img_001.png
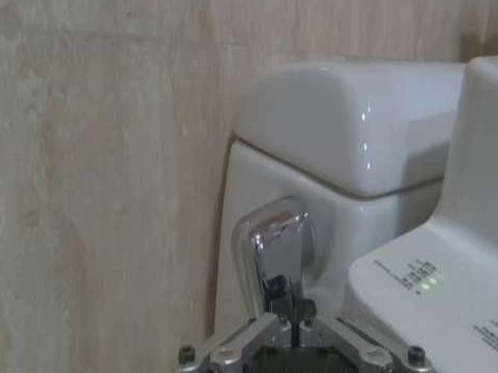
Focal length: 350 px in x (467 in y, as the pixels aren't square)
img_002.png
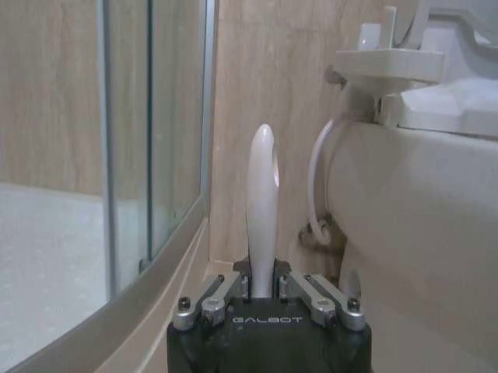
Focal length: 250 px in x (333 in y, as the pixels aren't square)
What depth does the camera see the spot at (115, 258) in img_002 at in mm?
404 mm
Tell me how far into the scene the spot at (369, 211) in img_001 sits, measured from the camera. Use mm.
210 mm
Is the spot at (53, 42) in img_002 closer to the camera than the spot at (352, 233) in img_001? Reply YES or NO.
NO
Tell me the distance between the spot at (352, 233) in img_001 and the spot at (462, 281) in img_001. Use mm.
64 mm
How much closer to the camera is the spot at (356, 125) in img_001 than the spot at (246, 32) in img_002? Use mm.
524 mm
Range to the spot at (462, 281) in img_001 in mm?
167 mm
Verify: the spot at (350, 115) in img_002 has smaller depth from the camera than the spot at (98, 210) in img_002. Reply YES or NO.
YES
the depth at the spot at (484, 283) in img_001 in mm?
166 mm
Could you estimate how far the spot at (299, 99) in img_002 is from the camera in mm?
764 mm
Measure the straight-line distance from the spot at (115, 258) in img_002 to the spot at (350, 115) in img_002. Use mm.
507 mm
